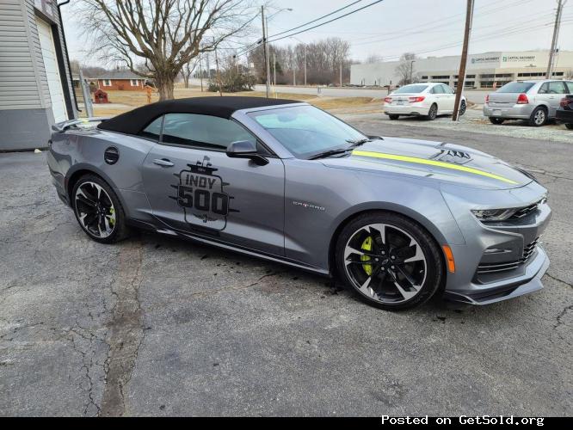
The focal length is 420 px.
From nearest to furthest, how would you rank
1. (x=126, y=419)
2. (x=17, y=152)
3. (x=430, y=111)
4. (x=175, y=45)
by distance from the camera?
(x=126, y=419), (x=17, y=152), (x=430, y=111), (x=175, y=45)

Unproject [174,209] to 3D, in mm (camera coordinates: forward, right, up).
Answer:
(3678, -985, 49)

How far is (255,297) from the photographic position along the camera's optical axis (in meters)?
3.15

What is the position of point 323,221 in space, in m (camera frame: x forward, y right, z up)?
(2.96, 0.26, -0.05)

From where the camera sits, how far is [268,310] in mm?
2973

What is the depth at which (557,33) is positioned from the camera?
32031 mm

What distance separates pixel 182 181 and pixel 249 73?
226 feet

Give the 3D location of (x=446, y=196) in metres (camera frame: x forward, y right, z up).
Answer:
(2.61, 0.99, 0.11)

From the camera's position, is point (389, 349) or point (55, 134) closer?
point (389, 349)

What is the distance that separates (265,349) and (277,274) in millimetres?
1041

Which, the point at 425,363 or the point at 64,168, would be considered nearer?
the point at 425,363

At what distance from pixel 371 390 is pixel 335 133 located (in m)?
2.30

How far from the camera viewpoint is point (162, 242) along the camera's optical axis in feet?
14.2

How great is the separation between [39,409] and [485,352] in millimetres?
2449

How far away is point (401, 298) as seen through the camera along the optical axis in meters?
2.86

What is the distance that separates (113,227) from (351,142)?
2450mm

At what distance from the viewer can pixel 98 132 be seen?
4176 millimetres

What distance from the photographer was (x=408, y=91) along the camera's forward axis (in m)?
17.0

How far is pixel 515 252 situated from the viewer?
8.63ft

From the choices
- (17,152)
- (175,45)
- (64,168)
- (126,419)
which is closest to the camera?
(126,419)

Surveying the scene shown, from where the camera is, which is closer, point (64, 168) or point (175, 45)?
point (64, 168)

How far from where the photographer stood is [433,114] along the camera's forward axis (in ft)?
56.0

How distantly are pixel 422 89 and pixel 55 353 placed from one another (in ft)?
55.6
